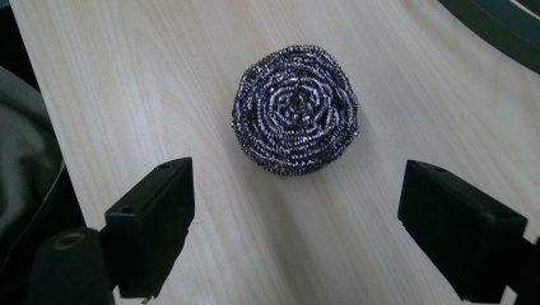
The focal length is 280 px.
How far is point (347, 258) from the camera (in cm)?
14.6
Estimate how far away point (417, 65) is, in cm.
15.8
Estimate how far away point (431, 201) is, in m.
0.078
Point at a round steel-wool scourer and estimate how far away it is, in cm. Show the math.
Pixel: (294, 109)
Opposite edges: (237, 137), (350, 86)
Size in the image = sqrt((350 - 237)^2 + (137 - 86)^2) = 124 px
Real size ≈ 5.4 cm
Distance from the camera = focal length * real size / size in the image = 280 * 5.4 / 124 = 12.2 cm
